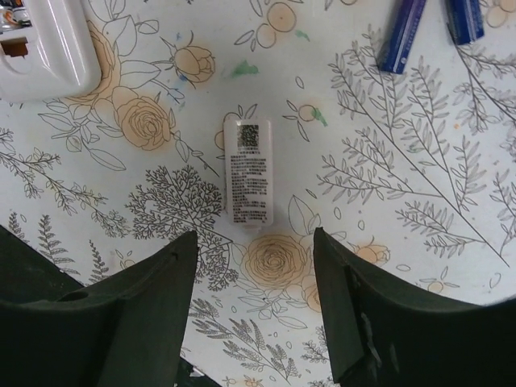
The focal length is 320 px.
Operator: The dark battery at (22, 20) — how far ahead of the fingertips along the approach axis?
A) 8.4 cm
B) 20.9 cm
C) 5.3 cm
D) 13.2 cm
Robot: C
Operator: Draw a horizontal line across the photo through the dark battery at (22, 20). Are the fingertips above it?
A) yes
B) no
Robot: B
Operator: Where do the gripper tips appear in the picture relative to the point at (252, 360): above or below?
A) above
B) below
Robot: A
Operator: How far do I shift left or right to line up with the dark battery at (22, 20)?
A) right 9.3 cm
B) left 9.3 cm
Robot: B
